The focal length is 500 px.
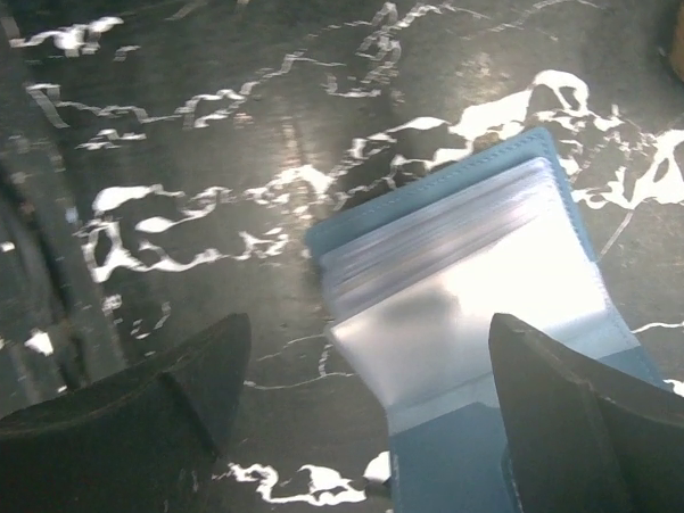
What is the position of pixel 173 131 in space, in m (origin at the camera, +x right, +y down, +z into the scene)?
(-0.068, -0.051, 0.204)

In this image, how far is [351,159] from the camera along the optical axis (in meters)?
0.196

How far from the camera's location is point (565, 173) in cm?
18.5

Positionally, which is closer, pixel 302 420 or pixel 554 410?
pixel 554 410

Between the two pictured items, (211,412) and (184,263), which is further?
(184,263)

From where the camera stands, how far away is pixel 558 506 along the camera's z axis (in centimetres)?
9.3

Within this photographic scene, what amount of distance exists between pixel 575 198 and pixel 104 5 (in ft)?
0.650

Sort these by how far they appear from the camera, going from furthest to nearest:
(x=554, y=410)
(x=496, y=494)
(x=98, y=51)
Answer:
(x=98, y=51) > (x=496, y=494) > (x=554, y=410)

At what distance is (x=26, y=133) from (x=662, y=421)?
0.245 metres

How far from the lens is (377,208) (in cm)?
19.3

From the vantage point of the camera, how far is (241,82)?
0.196m

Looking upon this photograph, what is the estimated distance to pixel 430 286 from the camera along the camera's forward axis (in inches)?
6.97

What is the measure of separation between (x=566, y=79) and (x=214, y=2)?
135mm

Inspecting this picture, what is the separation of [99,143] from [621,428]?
212 mm

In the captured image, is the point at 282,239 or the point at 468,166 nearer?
the point at 468,166

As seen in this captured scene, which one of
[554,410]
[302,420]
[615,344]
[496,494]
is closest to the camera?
[554,410]

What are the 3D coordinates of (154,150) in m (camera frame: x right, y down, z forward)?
(-0.076, -0.043, 0.208)

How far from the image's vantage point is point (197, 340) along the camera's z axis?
0.120 meters

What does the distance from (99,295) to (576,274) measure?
202 mm

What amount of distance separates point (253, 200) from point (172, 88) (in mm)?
54

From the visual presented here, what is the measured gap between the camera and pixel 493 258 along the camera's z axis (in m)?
0.174

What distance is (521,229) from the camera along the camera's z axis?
16.9 centimetres

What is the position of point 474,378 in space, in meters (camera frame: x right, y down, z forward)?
(0.053, 0.048, 0.193)
